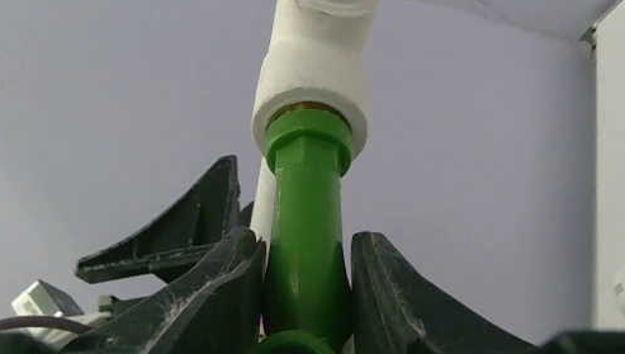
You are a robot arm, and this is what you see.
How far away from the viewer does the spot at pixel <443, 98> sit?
29.9 inches
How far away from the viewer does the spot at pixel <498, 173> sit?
28.8 inches
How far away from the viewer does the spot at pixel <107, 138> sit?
27.0 inches
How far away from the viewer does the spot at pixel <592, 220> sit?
28.7 inches
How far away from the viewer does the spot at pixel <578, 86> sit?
31.6 inches
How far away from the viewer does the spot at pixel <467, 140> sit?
29.2 inches
